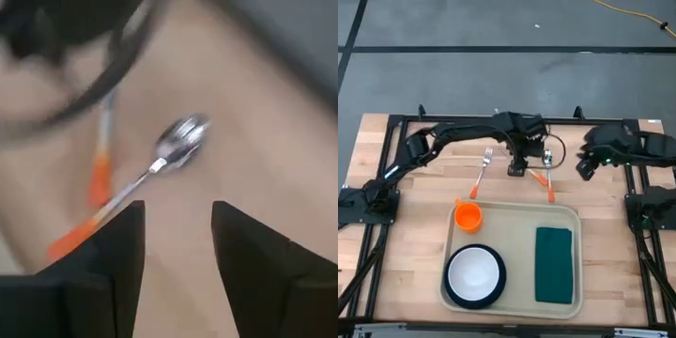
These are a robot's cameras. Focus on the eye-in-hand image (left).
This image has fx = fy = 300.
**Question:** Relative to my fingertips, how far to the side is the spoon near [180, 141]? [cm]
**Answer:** 1.9 cm right

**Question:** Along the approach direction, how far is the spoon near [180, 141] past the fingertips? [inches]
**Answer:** 8.0 in

